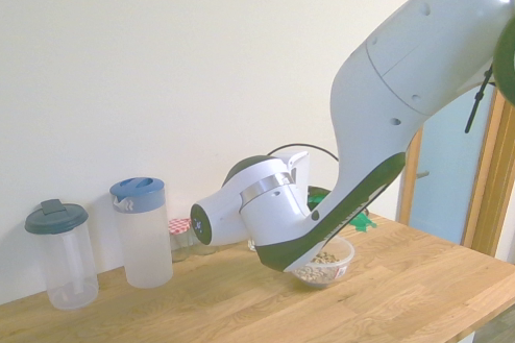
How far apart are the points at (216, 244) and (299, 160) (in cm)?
23.6
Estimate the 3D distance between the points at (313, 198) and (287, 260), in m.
0.297
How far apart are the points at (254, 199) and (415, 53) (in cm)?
27.6
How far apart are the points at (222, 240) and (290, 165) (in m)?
0.197
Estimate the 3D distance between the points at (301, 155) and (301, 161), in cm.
1.1
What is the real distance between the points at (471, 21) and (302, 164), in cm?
41.9
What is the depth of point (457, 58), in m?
0.375
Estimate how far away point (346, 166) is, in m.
0.481
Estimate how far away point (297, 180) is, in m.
0.770
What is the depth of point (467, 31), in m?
0.361
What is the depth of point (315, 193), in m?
0.827
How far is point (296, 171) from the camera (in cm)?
76.1
